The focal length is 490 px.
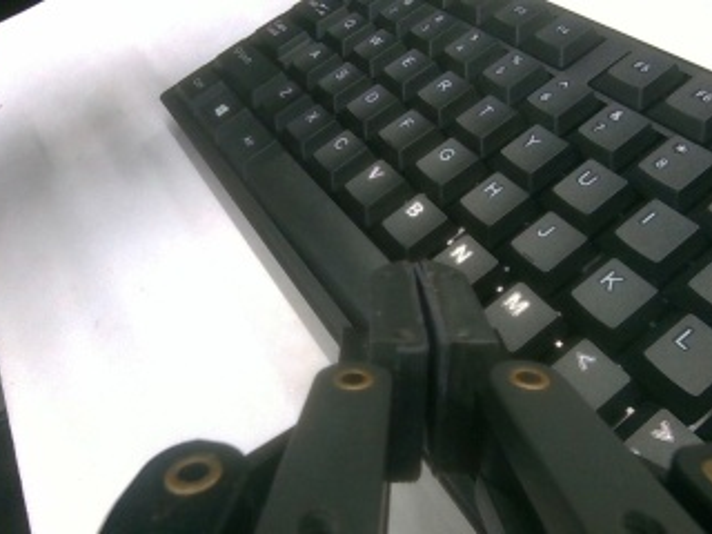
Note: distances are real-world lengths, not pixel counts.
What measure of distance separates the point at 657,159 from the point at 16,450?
0.197m

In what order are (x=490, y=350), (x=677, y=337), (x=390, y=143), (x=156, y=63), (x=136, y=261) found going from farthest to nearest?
(x=156, y=63) → (x=136, y=261) → (x=390, y=143) → (x=677, y=337) → (x=490, y=350)

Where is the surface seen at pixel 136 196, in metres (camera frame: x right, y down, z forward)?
(-0.086, -0.028, 0.193)

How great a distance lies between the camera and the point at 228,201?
0.588 feet

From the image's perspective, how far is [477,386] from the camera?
71 millimetres

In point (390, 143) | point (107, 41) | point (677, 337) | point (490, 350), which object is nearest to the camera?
point (490, 350)

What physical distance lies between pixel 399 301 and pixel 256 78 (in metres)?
0.133

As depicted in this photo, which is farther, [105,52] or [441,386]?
[105,52]

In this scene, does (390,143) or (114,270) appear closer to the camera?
(390,143)

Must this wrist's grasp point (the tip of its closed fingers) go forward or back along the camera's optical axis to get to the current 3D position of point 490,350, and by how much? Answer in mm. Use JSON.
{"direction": "back", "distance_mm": 40}

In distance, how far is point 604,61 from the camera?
143mm

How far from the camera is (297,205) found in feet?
0.477

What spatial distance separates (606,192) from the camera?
0.117 metres

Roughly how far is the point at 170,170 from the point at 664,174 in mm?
172

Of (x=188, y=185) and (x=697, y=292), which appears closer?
(x=697, y=292)

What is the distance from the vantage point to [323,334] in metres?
0.140

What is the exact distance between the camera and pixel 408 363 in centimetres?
7.2

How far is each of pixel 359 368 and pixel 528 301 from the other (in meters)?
0.055

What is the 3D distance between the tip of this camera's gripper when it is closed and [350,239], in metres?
0.029

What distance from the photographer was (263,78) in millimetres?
182

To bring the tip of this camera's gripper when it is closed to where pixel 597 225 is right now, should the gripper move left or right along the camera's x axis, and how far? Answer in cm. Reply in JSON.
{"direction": "right", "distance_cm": 4.6}

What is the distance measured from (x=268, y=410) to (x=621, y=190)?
108mm

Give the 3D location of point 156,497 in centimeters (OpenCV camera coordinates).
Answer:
(-2.1, 2.4, 5.1)

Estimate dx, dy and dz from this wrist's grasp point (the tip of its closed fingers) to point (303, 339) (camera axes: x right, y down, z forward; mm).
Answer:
(-27, 15, 30)

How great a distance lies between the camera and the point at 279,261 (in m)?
0.142

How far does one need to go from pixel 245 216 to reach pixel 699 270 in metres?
0.123

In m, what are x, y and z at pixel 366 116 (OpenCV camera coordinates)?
(0.003, -0.048, 0.154)
